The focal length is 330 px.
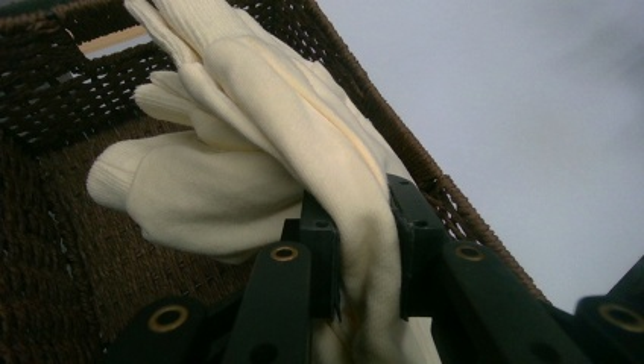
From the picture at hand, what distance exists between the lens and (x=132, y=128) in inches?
12.39

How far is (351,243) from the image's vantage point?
8.3 centimetres

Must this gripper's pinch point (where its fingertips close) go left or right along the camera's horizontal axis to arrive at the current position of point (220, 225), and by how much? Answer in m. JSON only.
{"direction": "left", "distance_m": 0.046}

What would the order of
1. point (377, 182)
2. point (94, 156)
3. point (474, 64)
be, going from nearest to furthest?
point (377, 182) → point (94, 156) → point (474, 64)

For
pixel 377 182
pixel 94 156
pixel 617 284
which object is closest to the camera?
pixel 377 182

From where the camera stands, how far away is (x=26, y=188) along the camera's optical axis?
25.4cm

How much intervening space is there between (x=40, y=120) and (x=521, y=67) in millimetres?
534

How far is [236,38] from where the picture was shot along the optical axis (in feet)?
0.290

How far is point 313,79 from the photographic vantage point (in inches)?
4.12

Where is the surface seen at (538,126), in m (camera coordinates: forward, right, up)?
(0.398, 0.263, 0.068)

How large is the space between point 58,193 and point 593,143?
578mm

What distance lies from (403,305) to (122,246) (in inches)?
10.70

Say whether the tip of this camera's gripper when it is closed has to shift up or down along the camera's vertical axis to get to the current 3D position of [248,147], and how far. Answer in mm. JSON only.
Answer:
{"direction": "up", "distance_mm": 18}

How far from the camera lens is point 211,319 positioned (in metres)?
0.064

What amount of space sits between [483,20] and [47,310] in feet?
1.839

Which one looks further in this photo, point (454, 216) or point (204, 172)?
point (454, 216)

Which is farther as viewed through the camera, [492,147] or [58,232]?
[492,147]

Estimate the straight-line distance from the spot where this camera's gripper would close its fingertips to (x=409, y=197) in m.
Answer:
0.027

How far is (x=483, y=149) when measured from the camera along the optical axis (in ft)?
1.224

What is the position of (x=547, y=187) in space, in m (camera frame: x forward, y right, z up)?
(0.367, 0.253, -0.006)

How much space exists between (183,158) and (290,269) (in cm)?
6.5

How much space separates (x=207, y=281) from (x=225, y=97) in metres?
0.224

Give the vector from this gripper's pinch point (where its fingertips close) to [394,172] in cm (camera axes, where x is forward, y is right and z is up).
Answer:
(0.6, 1.6, 1.1)

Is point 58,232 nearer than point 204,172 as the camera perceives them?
No

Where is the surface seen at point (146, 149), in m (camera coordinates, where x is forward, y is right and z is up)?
(0.118, -0.063, 0.012)

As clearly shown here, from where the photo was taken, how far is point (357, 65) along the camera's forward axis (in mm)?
245

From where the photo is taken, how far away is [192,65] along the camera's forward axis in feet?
0.295
